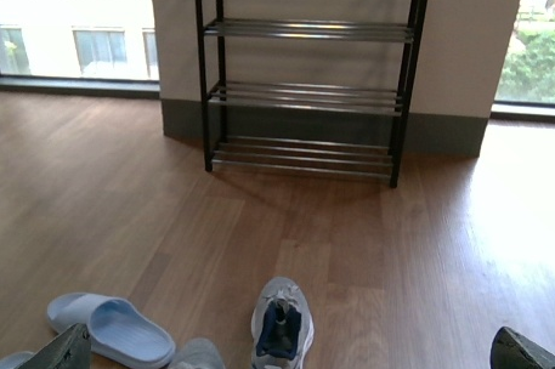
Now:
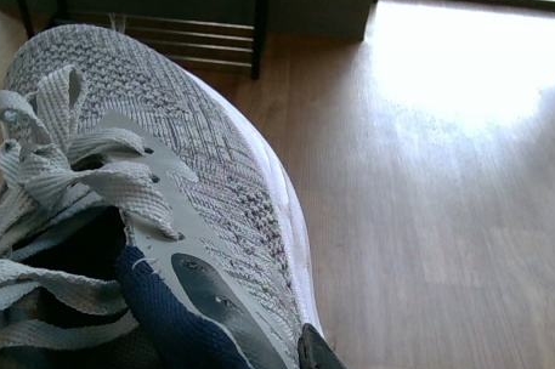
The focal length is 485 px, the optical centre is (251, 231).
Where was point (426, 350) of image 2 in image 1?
out of view
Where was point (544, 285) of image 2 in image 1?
out of view
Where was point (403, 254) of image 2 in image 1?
out of view
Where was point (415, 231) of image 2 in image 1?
hidden
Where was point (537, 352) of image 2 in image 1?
out of view
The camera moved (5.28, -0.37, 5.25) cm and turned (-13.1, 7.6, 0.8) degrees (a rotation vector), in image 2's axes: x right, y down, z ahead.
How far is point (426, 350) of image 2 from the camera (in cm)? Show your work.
Same point in image 1: out of view, so can't triangulate
Estimated depth: about 63.7 cm
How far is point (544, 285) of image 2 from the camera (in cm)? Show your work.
Same point in image 1: out of view, so can't triangulate
Estimated depth: about 72.9 cm
